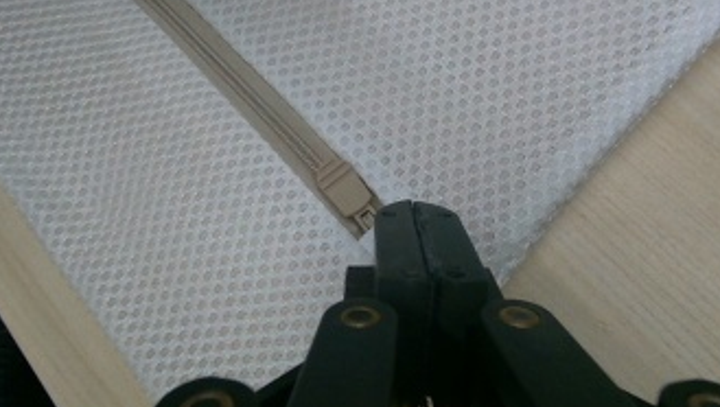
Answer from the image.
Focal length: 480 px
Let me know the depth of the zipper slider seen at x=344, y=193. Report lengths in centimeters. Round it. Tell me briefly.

About 14 cm.

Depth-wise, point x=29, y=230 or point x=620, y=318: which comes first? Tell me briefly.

Pretty sure it's point x=620, y=318.

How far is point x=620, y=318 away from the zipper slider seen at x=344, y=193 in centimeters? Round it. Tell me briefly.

About 8 cm, straight-line.

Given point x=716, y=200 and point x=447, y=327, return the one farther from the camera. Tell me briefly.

Point x=716, y=200, I'd say.

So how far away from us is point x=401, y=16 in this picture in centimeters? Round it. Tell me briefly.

15 cm.

